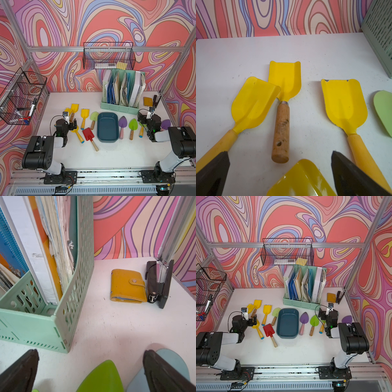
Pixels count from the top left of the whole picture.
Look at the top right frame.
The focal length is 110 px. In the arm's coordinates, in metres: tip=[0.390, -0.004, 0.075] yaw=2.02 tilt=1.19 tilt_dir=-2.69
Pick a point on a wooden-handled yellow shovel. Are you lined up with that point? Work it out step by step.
Wooden-handled yellow shovel: at (281, 108)
Spot straight below the gripper: (279, 172)
Error right in the picture ≈ 0.005 m
Error up in the picture ≈ 0.077 m
Picture right, in the arm's axes = (cos(yaw), sin(yaw)) = (cos(2.02), sin(2.02)) = (-0.434, 0.901)
Picture up, in the arm's axes = (-sin(yaw), cos(yaw)) = (-0.901, -0.434)
Move = error right · picture right + error up · picture up = 0.005 · (-0.434, 0.901) + 0.077 · (-0.901, -0.434) = (-0.072, -0.029) m
Target = tip + move = (0.390, -0.004) + (-0.072, -0.029) = (0.318, -0.033) m
Length of the move = √((-0.072)² + (-0.029)²) = 0.078 m
Lined up (within 0.02 m)? 0.078 ≥ 0.02, so no
